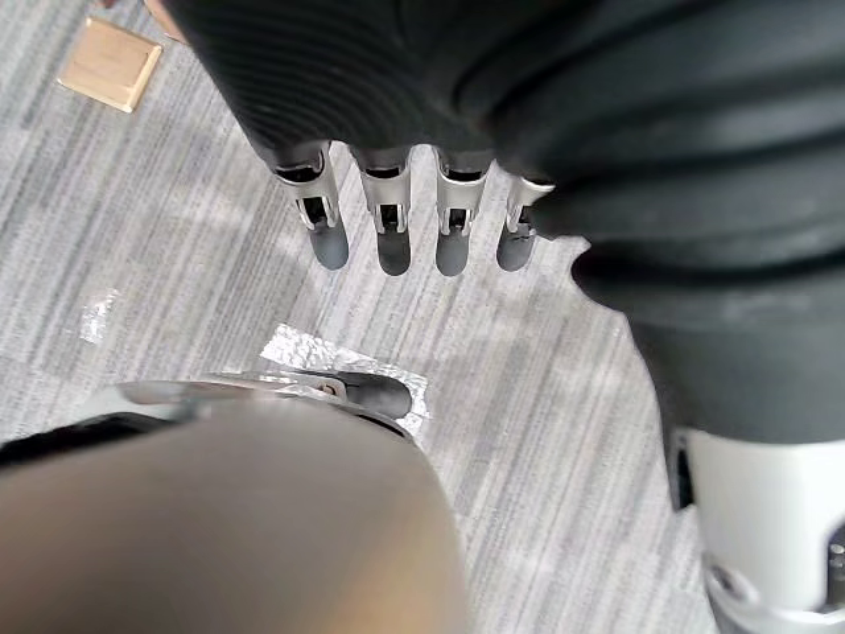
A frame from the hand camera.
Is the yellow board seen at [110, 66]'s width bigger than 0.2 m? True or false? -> false
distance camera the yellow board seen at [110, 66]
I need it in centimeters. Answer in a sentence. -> The distance from the camera to the yellow board seen at [110, 66] is 54.6 cm.
